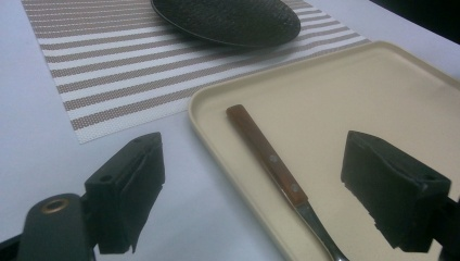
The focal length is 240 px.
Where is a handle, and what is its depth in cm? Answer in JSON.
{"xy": [267, 156], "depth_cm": 18.5}
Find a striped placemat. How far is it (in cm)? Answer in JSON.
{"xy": [129, 67], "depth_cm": 23.8}
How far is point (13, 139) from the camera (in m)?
0.166
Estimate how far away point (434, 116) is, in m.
0.281
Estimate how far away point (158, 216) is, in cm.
15.0
